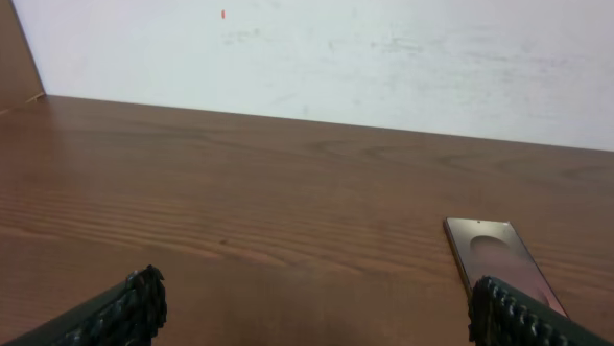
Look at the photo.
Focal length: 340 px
closest between the surface at [526, 278] and the surface at [30, 307]: the surface at [30, 307]
z offset the surface at [268, 38] from the surface at [155, 281]: 442 mm
range to the surface at [128, 315]: 82 mm
closer: the surface at [79, 43] or the surface at [135, 189]: the surface at [135, 189]
the surface at [155, 281] to the surface at [128, 315] dist: 14 mm
